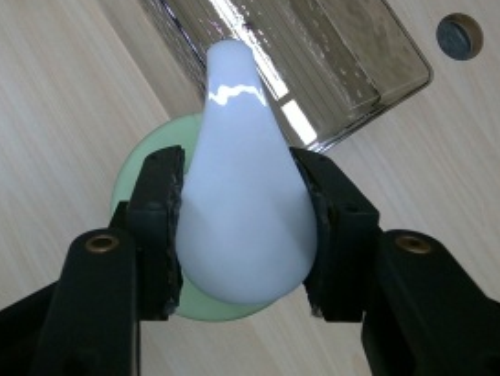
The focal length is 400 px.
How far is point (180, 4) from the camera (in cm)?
38.1
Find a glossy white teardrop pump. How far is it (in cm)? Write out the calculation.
Pixel: (246, 224)
Opposite edges: (190, 166), (301, 180)
Size in pixels = sqrt((301 - 190)**2 + (180 - 166)**2) = 112 px
Actual size ~ 2.6 cm
Depth = focal length * actual size / size in pixels = 400 * 2.6 / 112 = 9.3 cm
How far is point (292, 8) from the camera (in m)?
0.388
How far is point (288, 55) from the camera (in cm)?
38.2
